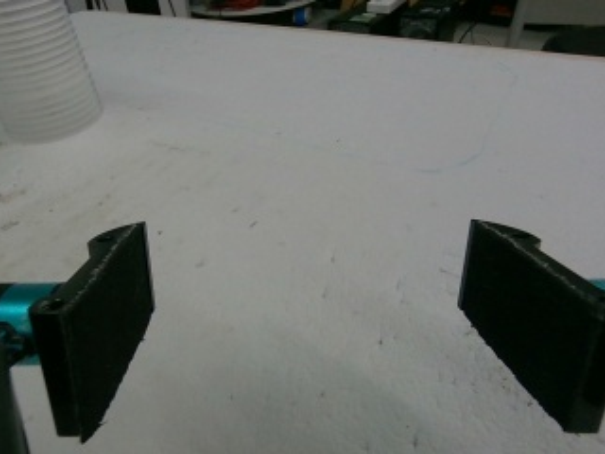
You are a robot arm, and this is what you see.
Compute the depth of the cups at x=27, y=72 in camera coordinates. 23.8 cm
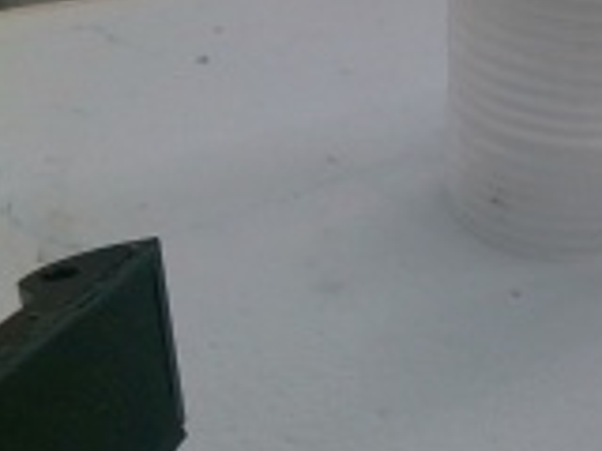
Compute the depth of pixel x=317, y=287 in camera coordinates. 21.4 cm
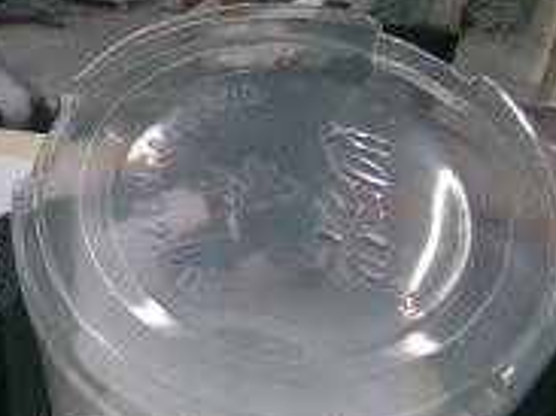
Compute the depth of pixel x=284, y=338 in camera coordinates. 7.5 cm
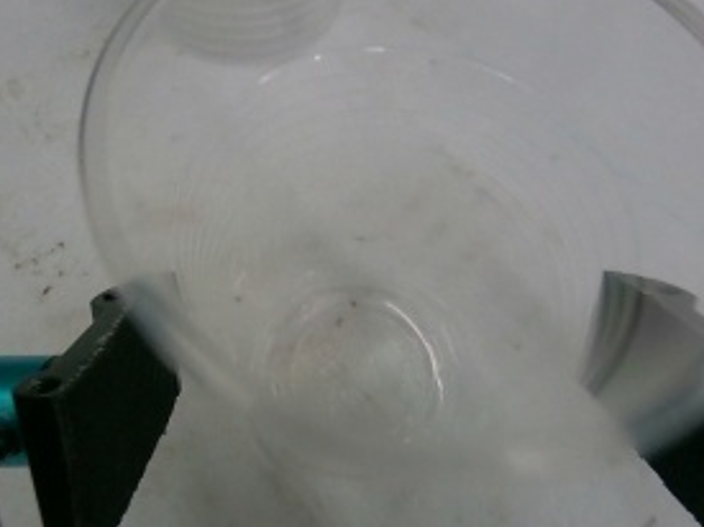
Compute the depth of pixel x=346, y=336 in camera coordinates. 14.3 cm
